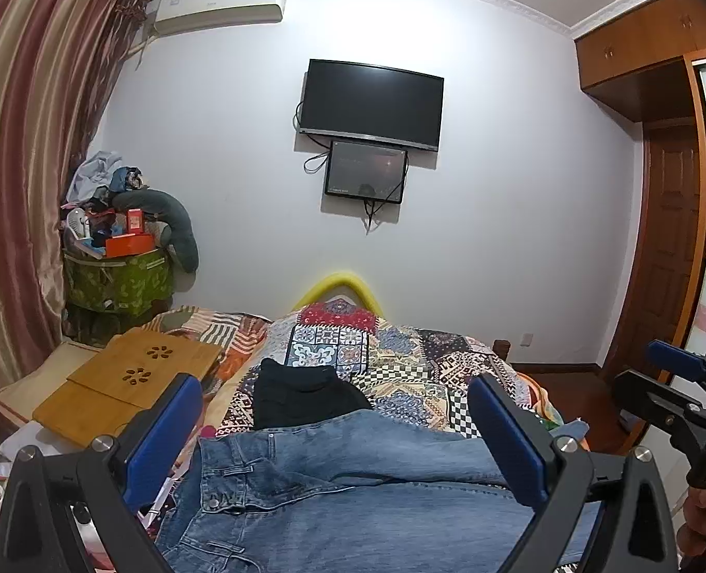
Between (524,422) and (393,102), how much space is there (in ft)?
5.50

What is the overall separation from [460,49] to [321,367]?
1.84 metres

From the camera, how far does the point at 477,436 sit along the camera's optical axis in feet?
1.92

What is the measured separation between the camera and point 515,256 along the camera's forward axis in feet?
5.71

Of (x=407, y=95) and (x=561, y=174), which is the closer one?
(x=407, y=95)

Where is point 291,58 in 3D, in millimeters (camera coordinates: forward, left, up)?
(1393, 319, 1258)

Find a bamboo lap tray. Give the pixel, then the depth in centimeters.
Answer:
(132,386), 58.6 centimeters

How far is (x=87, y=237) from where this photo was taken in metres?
1.20

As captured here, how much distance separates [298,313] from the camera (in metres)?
1.00

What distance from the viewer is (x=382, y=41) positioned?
4.522ft

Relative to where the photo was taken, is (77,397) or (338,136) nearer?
(77,397)

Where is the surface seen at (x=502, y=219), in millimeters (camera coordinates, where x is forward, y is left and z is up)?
(1675, -874, 386)

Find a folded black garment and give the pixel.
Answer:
[305,393]

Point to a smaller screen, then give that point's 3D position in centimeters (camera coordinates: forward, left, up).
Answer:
[366, 171], at (152.0, -7.3, 57.2)

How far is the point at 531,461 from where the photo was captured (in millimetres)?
68

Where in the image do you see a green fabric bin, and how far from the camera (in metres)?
(118, 282), 1.209 metres

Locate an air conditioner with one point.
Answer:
(223, 4)

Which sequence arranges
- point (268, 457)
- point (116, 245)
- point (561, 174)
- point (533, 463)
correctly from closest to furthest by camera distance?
point (533, 463) → point (268, 457) → point (116, 245) → point (561, 174)

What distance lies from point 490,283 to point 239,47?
203.2 centimetres

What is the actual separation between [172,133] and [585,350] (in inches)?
126.73

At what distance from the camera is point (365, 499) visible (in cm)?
33.1

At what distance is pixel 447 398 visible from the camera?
0.65 meters

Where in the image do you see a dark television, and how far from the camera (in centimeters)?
[370,103], 142.6 centimeters
